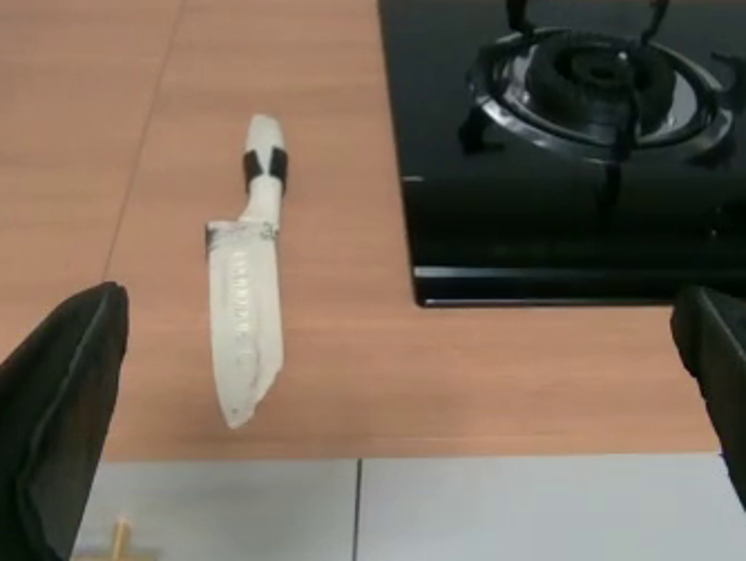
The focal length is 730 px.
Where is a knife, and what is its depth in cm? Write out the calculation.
Location: (249, 347)
Endpoints: (207, 270), (274, 272)
Span in the image = sqrt((274 - 207)^2 + (272 - 270)^2) = 67 px
Real span: about 4.1 cm
Depth = focal length * real span / span in the image = 730 * 4.1 / 67 = 44.7 cm
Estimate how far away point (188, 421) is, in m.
0.40
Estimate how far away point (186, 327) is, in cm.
43.3
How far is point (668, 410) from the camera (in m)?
0.41
